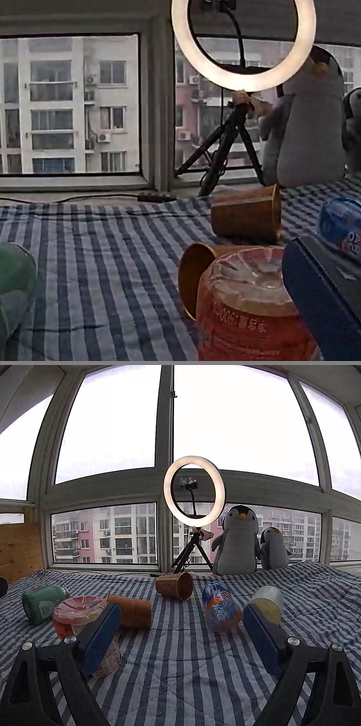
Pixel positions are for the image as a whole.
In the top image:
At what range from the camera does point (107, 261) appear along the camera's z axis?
1.433ft

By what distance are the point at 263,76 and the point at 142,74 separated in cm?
24.2

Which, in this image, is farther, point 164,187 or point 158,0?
point 164,187

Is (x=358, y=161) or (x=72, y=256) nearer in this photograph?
(x=72, y=256)

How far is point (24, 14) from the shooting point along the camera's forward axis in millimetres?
617

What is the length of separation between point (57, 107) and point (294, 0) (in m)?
0.488

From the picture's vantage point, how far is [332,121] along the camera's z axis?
739 mm

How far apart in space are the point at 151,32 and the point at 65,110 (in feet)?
0.756

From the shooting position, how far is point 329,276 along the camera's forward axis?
9.4 centimetres

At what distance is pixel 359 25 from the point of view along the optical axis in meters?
0.801

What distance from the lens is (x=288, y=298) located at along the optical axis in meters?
0.188

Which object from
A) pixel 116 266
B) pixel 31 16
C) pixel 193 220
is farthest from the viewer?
pixel 31 16

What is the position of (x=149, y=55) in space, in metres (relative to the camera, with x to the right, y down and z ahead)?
(-0.057, -0.239, 0.715)

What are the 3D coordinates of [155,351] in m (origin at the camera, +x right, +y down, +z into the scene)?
(-0.015, 0.134, 0.284)

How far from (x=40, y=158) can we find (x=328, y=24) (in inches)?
27.23

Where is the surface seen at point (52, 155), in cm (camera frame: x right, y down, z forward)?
(-25.8, -4.7, 75.6)

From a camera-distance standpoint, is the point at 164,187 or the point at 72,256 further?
the point at 164,187

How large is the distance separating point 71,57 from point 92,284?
1.627 ft

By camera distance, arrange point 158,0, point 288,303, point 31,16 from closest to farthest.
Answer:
point 288,303 → point 31,16 → point 158,0

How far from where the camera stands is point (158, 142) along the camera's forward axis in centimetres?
75.4

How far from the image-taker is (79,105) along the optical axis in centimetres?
74.3

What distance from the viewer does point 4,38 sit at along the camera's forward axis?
2.188 ft

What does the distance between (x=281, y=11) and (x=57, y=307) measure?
2.177 feet
